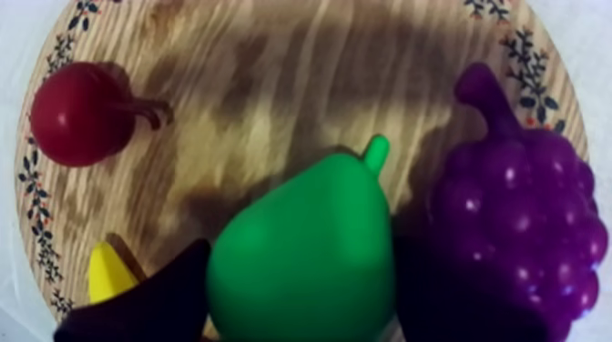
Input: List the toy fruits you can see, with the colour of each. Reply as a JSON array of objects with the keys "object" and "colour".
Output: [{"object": "round fruit with a stem", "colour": "red"}, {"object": "partly hidden pointed fruit", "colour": "yellow"}, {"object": "pear", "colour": "green"}, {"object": "bunch of grapes", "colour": "purple"}]
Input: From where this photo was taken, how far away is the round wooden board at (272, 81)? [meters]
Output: 0.144
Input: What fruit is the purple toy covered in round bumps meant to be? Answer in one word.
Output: Grapes
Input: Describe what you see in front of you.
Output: Several brightly coloured toy fruits lie on a round wood-grained surface with a leafy pattern around its edge. A red one is at the upper left, a yellow one is partly hidden at the lower left, a green pear is near the middle and a purple bunch of grapes is on the right. My two dark gripper fingers reach in from the bottom, on either side of the pear.
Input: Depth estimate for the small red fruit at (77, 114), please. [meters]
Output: 0.114
